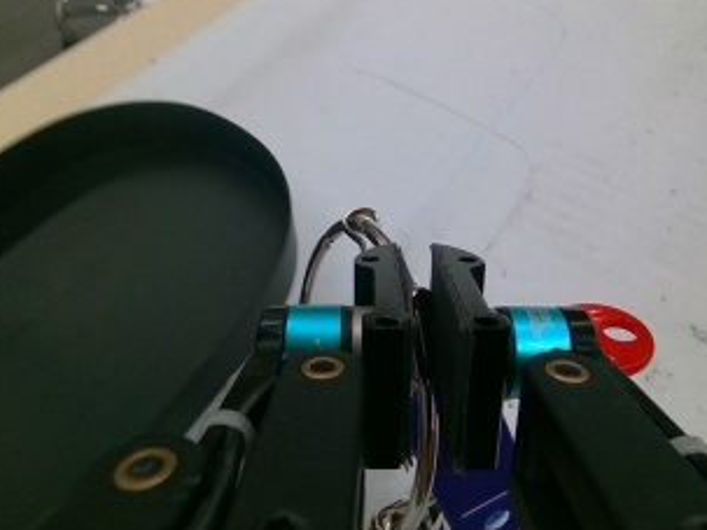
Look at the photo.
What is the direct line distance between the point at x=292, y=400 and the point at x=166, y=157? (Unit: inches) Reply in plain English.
Around 9.6 inches, point to point.

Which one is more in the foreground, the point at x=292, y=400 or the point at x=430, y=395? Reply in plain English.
That's the point at x=292, y=400.

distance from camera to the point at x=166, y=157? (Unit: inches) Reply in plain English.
The depth is 10.9 inches.

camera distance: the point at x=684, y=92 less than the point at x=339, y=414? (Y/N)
N.

